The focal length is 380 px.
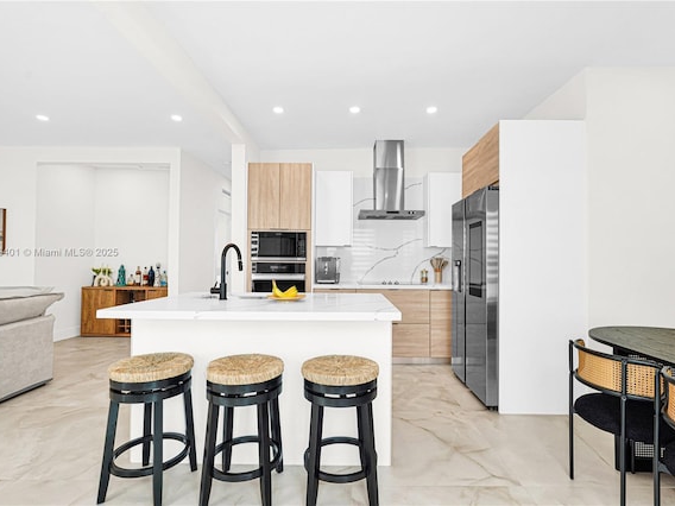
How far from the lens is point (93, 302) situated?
5.81 metres

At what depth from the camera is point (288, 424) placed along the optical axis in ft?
7.21

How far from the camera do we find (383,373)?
215 centimetres

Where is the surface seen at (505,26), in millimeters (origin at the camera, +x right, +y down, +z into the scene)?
(1098, -1475, 2467)

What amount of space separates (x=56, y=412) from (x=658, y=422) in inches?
149

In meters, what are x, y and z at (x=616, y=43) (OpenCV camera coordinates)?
(1.96, -1.47, 2.64)

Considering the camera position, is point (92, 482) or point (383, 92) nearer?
point (92, 482)

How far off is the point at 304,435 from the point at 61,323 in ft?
16.4

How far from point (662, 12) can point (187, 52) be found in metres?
3.16

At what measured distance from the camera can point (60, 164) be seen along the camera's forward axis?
17.9ft

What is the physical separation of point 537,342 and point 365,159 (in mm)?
3175

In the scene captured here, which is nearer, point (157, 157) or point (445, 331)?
point (445, 331)

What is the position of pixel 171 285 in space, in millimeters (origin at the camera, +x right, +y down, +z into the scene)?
(-2228, 439, 5213)

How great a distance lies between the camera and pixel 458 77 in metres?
3.19

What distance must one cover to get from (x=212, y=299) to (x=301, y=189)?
2.29m

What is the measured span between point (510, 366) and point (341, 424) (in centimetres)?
156

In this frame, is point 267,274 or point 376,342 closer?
point 376,342

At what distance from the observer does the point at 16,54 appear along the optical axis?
9.52ft

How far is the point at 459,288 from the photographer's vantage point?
3805 millimetres

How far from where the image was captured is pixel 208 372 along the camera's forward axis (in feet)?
5.70

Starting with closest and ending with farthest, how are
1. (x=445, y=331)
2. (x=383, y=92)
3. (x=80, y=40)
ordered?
(x=80, y=40)
(x=383, y=92)
(x=445, y=331)

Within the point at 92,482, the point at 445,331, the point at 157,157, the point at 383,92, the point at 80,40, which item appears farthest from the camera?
the point at 157,157

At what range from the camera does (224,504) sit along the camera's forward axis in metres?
1.86
